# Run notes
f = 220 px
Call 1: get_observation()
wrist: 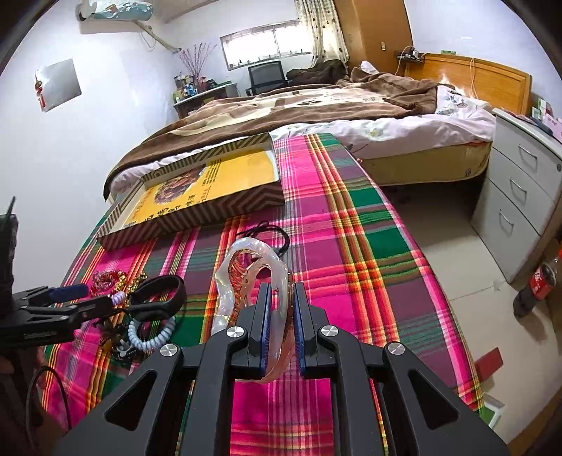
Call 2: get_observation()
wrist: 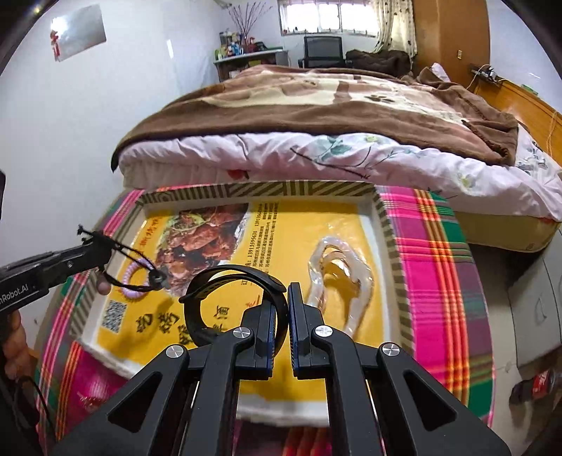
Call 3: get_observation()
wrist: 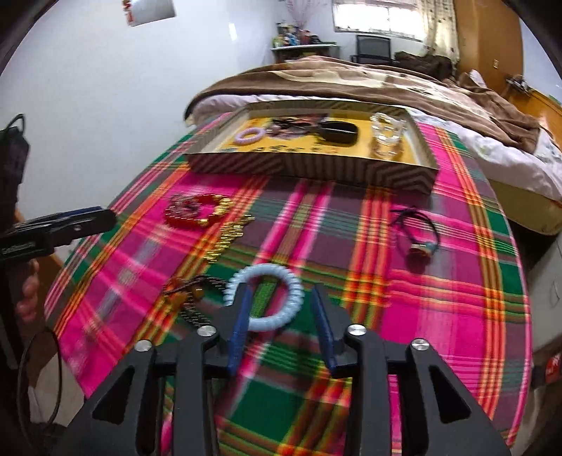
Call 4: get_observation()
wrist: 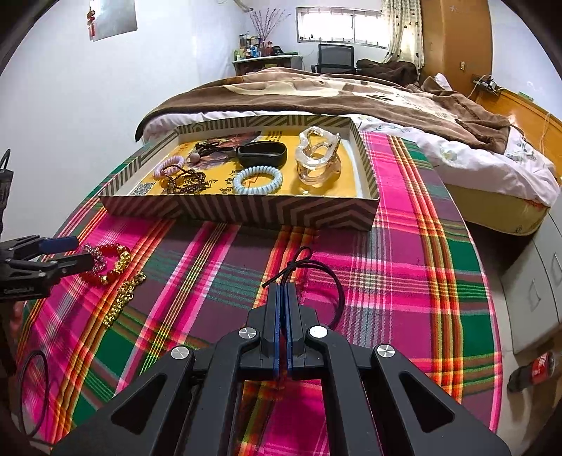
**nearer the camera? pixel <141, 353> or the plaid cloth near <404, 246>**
pixel <141, 353>

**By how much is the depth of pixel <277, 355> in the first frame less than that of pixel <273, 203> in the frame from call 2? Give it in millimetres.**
166

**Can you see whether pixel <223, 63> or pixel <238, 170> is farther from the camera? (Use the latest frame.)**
pixel <223, 63>

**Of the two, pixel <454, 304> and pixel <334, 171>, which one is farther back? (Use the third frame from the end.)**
pixel <334, 171>

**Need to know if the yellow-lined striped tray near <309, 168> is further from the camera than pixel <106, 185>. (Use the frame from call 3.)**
No

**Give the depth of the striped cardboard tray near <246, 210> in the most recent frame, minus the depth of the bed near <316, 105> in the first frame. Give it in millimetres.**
-744

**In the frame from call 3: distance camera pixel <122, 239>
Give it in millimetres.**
225

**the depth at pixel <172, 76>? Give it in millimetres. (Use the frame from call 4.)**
1274

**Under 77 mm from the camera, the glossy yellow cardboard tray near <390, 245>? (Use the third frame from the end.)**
No

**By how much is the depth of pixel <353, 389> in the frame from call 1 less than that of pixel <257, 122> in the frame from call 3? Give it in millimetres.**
345

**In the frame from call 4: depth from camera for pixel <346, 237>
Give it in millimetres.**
177

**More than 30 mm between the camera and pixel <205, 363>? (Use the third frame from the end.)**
Yes

